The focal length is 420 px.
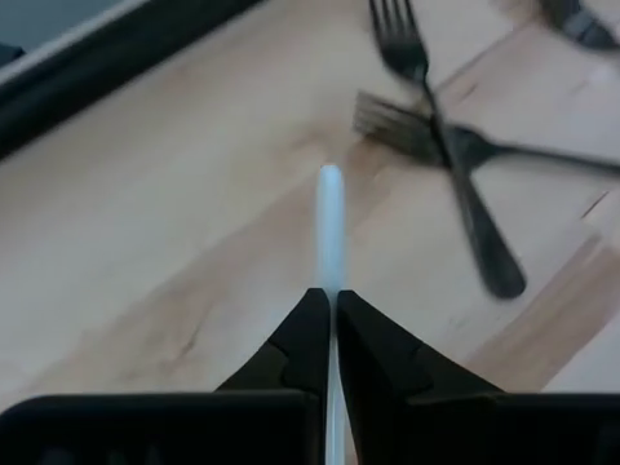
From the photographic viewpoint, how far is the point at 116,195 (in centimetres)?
18.6

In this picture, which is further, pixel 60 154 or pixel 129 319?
pixel 60 154

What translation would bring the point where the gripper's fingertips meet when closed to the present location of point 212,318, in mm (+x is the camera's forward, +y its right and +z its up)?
(63, -46, -16)

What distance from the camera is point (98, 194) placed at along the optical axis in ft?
0.609

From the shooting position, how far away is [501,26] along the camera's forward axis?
0.742 feet

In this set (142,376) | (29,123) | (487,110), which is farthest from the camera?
(487,110)

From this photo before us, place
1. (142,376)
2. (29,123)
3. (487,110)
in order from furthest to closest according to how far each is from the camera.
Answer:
1. (487,110)
2. (29,123)
3. (142,376)

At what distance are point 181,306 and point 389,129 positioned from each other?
12.6 centimetres

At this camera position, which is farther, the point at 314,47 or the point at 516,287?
the point at 314,47

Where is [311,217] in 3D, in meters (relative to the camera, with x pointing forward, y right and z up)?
(0.188, 0.001, 0.007)

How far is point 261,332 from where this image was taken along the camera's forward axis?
17.2 cm

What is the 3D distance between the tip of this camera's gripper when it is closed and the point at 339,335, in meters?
0.018

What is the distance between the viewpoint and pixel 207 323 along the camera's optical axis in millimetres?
172

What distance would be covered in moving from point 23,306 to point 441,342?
0.175 meters

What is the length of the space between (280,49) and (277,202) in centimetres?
8.3

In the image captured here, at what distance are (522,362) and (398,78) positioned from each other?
14.3 cm

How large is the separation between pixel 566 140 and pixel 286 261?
0.489ft

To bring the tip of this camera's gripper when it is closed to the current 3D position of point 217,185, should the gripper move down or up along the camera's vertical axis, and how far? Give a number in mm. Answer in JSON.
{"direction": "up", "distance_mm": 42}

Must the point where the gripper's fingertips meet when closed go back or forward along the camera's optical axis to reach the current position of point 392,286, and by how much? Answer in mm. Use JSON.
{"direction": "forward", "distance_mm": 71}

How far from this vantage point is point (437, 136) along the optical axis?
0.202 m

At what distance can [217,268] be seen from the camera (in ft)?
0.587

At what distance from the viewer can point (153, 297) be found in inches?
6.83

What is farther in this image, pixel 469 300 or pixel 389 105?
pixel 389 105

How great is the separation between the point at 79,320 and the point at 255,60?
0.484 ft

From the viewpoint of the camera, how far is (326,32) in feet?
0.717

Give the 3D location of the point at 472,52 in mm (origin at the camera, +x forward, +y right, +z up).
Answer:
(220, 84, 93)

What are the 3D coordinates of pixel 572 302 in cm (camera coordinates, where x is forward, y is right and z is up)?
(18.3, 11.3, -3.0)
